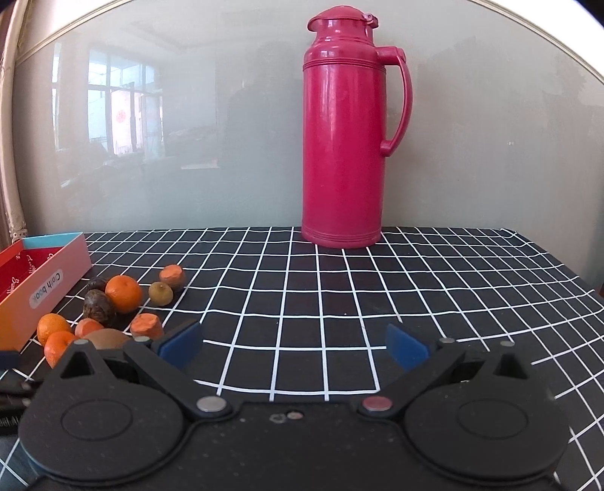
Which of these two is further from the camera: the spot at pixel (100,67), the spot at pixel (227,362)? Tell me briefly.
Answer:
I'd go with the spot at pixel (100,67).
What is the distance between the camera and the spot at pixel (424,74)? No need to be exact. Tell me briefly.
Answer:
Depth: 41 centimeters.
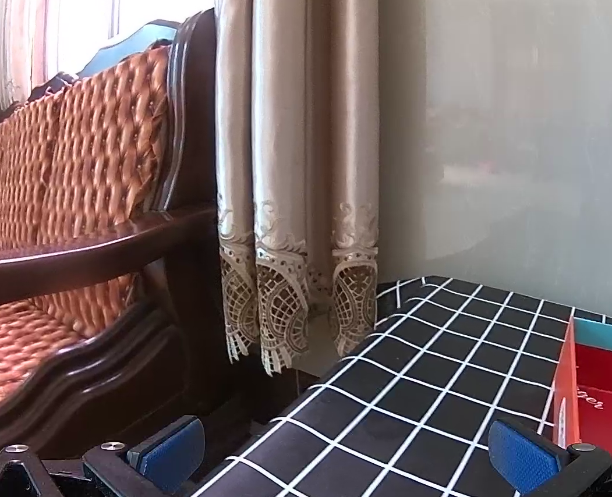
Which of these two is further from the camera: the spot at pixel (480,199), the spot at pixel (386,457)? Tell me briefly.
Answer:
I'd go with the spot at pixel (480,199).
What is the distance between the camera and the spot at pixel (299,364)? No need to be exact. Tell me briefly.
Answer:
Depth: 58 centimeters.
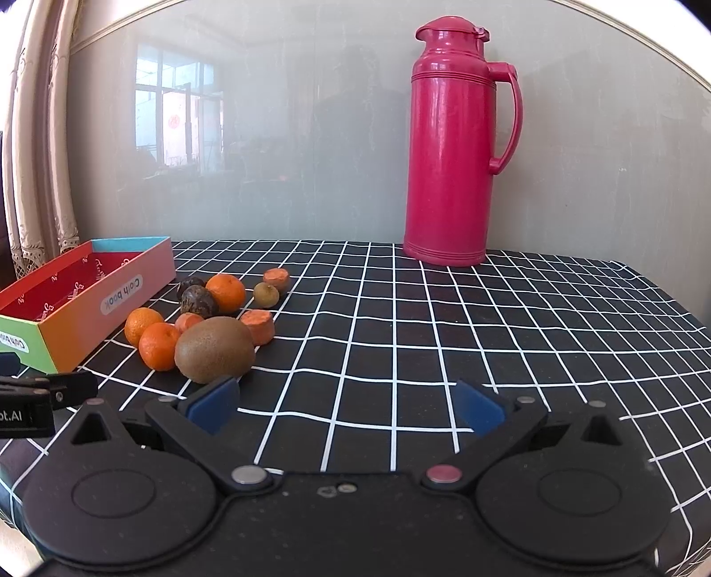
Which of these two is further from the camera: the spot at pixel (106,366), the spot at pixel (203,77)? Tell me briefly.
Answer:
I'd go with the spot at pixel (203,77).
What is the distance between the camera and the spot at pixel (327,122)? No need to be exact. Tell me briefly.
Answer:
Depth: 51 centimeters.
